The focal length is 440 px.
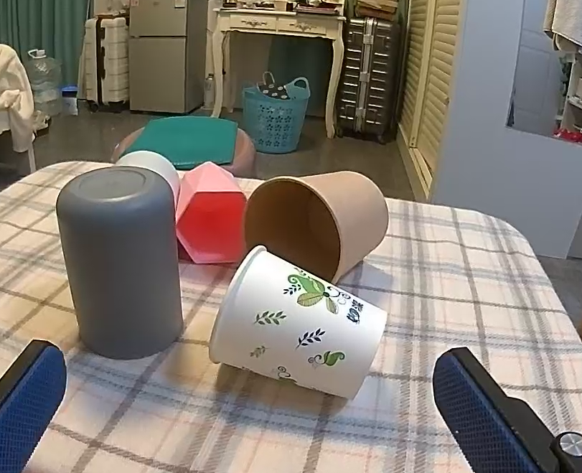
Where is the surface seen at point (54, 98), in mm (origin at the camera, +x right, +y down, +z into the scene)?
(-1608, -940, 2611)

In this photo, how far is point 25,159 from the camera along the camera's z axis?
1.654 meters

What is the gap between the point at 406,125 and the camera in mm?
2306

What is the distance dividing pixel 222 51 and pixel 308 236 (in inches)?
94.20

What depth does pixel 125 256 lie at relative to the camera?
0.222m

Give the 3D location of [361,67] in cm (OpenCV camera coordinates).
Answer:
(40.8, -94.0, 234.4)

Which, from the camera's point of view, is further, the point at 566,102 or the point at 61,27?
the point at 61,27

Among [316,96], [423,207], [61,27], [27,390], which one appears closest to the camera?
[27,390]

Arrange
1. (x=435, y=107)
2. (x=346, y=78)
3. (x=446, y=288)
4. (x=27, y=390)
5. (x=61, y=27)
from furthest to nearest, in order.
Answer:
1. (x=61, y=27)
2. (x=346, y=78)
3. (x=435, y=107)
4. (x=446, y=288)
5. (x=27, y=390)

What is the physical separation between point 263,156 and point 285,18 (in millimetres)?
842

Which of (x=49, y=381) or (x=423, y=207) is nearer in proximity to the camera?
(x=49, y=381)

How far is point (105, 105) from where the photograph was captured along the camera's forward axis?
108.94 inches

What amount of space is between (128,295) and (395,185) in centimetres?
188.0

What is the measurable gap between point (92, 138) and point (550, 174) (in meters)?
2.223

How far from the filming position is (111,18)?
2.448m

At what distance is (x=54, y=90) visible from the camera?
259.7 centimetres

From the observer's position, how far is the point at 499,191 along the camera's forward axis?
141.1 cm

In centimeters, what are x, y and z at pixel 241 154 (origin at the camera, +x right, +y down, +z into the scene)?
(-8.3, -13.9, 74.1)

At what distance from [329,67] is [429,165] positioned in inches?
45.27

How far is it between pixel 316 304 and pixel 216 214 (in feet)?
0.468

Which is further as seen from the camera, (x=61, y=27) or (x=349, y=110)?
(x=61, y=27)

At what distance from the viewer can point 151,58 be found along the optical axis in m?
2.544

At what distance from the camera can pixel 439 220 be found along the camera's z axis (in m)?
0.459
